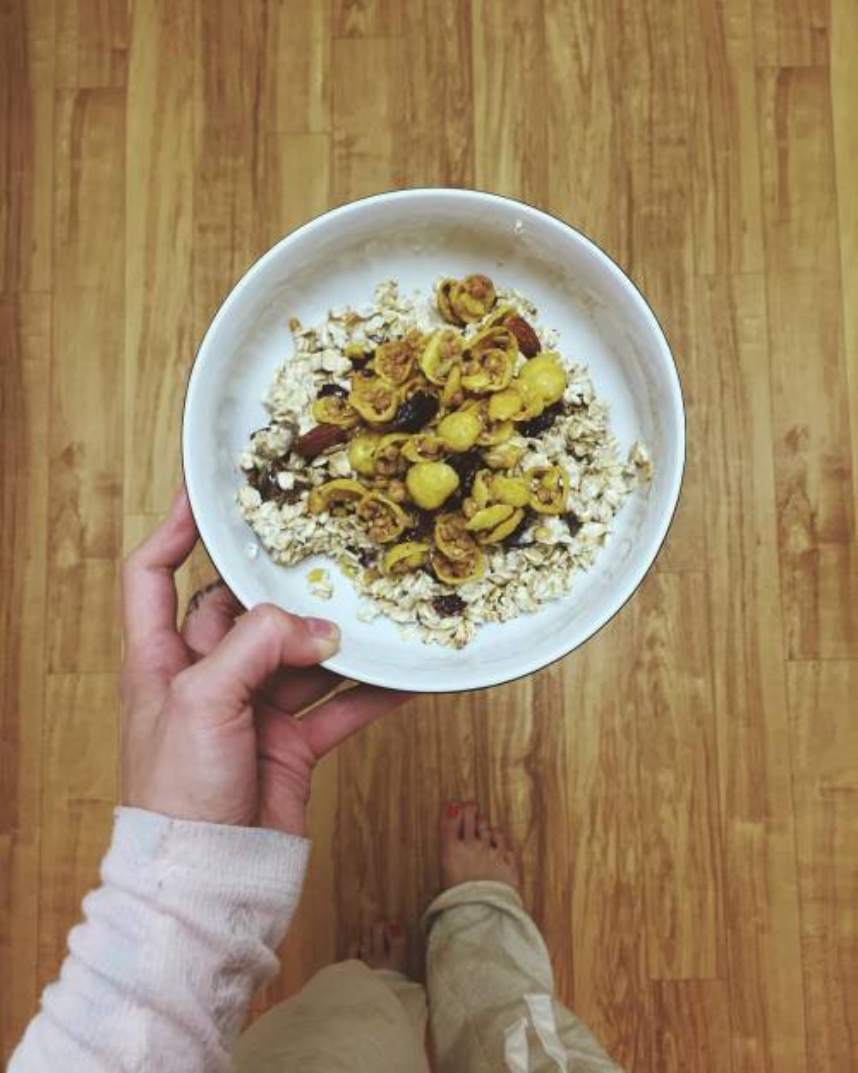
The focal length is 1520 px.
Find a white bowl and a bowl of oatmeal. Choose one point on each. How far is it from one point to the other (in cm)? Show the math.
White bowl: pixel (416, 265), depth ≈ 54.7 cm
Bowl of oatmeal: pixel (436, 436), depth ≈ 51.2 cm
Difference across the image ≈ 6.5 cm
Depth difference = 54.7 − 51.2 = 3.5 cm
Straight-line distance = √(difference across the image² + depth difference²) = √(6.5² + 3.5²) = 7.4 cm
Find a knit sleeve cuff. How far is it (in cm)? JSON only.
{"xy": [208, 852], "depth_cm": 48.6}
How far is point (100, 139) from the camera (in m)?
0.716
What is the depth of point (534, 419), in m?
0.527
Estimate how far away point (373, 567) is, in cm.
53.6
